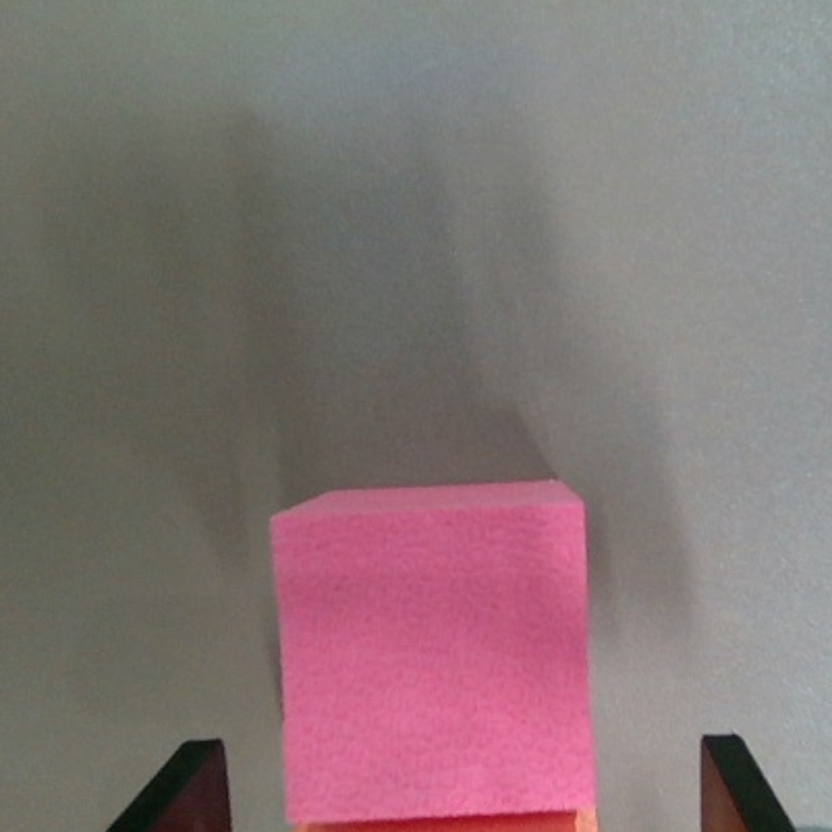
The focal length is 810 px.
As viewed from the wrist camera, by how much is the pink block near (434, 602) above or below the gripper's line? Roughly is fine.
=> I'd say 33 mm up.
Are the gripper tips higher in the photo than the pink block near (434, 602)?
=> No.
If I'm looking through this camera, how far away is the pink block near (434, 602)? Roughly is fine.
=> Close to 153 mm.
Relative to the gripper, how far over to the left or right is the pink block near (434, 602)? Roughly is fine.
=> 5 mm to the left, more or less.
